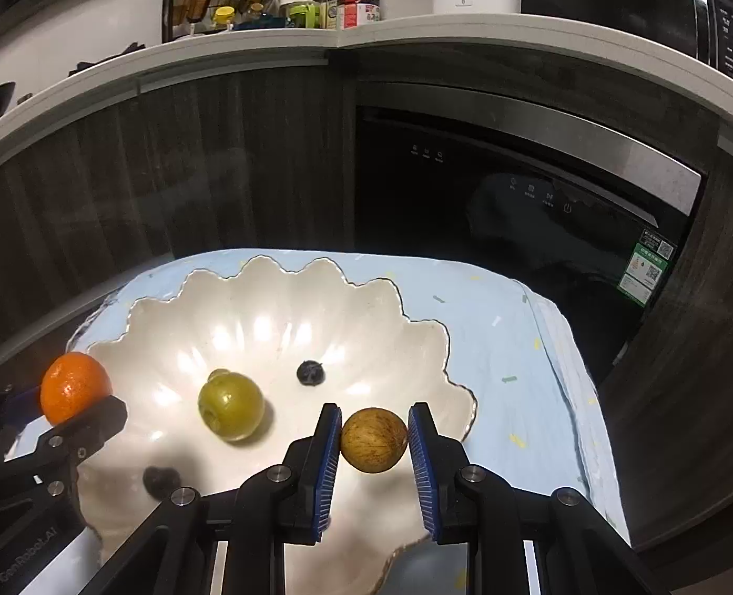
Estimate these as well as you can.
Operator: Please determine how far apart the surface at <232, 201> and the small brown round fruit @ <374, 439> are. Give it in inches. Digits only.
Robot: 22.9
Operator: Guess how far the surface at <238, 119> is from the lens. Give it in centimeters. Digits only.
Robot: 48.1
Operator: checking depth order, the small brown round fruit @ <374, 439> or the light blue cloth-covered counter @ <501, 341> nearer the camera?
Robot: small brown round fruit
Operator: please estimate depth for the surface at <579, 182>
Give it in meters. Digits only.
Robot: 0.300
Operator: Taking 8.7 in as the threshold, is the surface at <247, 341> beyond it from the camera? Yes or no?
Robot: Yes
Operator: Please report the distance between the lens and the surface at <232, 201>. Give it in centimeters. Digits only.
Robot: 56.4
